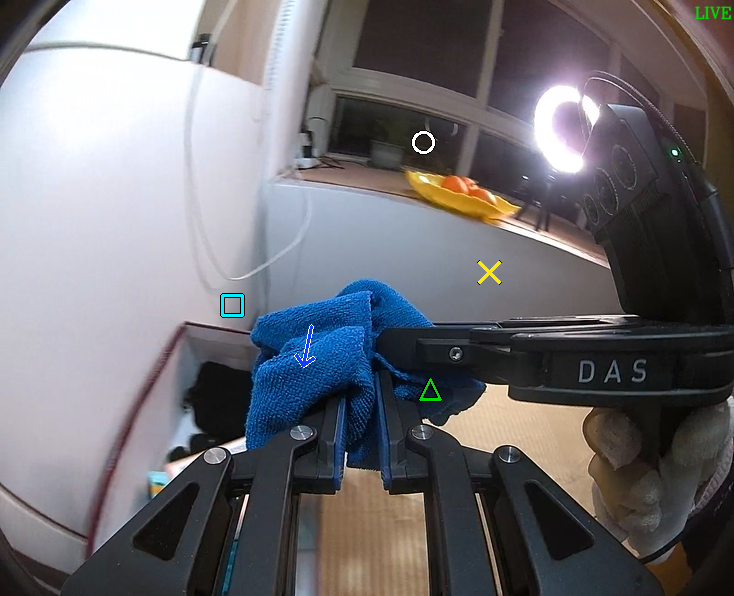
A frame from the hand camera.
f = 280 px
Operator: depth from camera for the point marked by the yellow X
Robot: around 64.4cm
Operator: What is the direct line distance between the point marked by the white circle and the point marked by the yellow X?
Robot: around 80.4cm
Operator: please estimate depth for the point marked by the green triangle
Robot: around 12.0cm
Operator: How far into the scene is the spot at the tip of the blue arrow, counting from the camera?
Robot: around 10.0cm
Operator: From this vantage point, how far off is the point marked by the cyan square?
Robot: around 48.2cm
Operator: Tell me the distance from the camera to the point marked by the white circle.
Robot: around 110.7cm
